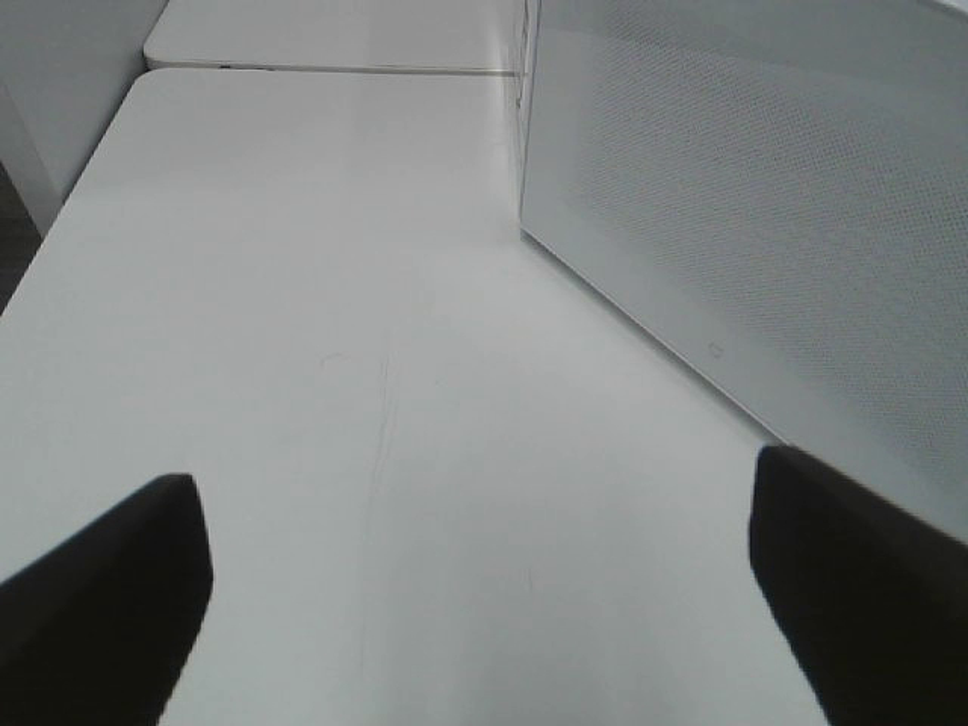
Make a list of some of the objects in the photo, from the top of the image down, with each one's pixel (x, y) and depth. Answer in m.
1. gray partition panel: [67, 67]; 0.574 m
2. gray partition panel: [775, 191]; 0.351 m

